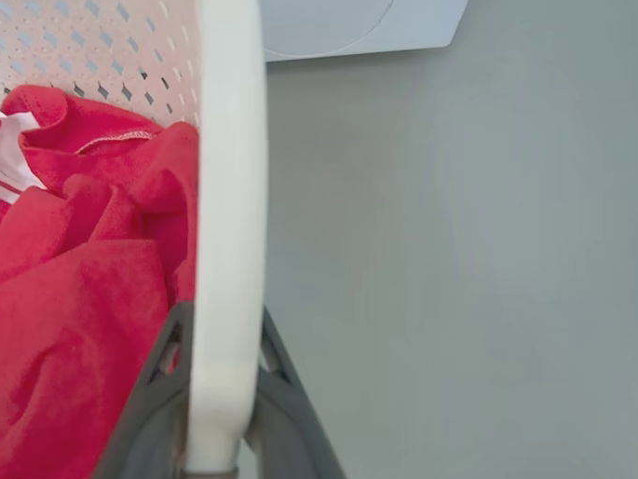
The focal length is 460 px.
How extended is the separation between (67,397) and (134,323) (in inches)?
1.22

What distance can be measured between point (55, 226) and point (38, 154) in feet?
0.111

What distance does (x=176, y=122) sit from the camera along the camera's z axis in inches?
6.52

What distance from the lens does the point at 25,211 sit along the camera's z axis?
0.480 ft

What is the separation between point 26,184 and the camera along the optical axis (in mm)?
161

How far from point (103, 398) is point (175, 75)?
0.374 feet

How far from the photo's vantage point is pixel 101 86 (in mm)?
170

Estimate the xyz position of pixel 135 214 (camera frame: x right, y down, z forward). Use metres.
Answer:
(-0.064, -0.009, 0.155)

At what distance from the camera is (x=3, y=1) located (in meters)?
0.142

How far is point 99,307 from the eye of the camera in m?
0.134

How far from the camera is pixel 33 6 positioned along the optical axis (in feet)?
0.474

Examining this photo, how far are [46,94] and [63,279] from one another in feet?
0.267

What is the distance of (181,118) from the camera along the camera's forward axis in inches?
6.94

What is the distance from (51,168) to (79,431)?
0.097 m

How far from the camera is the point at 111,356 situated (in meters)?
0.133

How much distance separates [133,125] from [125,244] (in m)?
0.057

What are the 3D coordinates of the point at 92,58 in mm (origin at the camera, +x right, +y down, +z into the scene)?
(-82, -68, 160)

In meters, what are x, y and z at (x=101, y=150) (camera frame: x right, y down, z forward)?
(-0.086, -0.036, 0.172)
